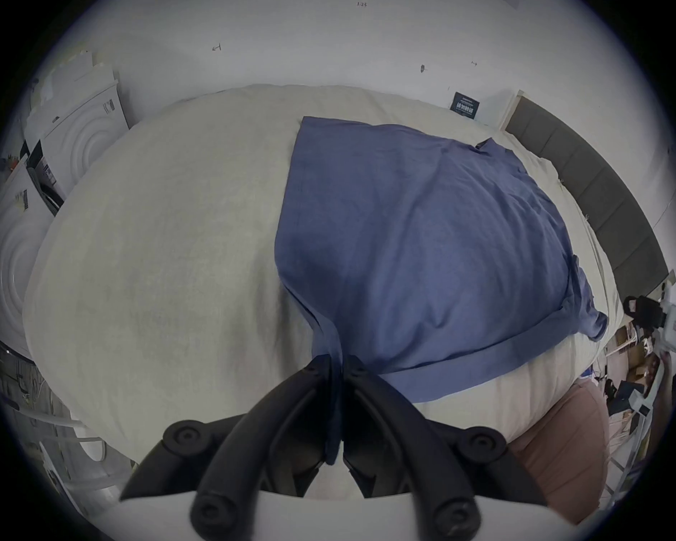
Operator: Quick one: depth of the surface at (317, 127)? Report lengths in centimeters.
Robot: 32.3
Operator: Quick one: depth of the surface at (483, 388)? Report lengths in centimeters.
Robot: 14.0
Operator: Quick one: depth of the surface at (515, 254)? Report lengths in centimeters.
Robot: 22.4
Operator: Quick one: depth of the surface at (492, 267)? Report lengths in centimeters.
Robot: 20.4
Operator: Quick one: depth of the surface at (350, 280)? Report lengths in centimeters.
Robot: 17.7
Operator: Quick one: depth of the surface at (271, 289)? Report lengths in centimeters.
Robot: 16.6
